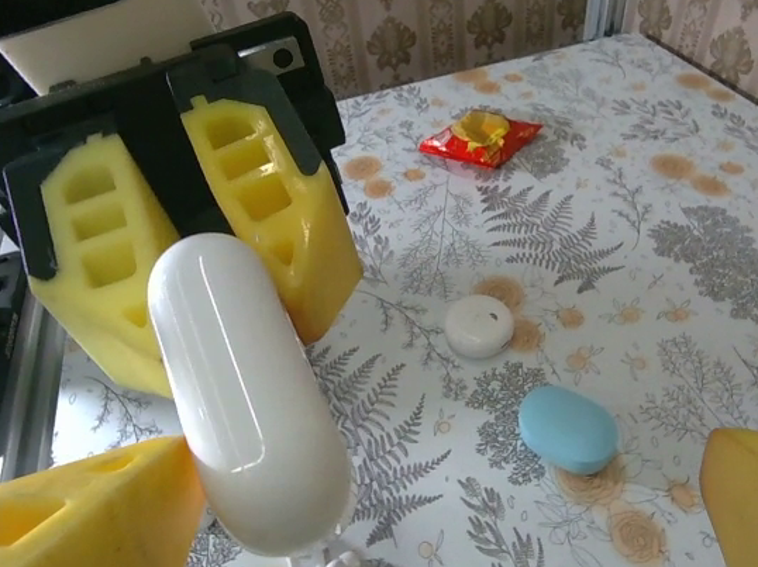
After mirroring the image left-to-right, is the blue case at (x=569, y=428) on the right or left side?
left
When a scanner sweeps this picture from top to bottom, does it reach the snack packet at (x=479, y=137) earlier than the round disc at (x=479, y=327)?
yes
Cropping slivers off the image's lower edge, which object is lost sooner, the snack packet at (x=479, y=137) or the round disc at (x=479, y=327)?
the round disc
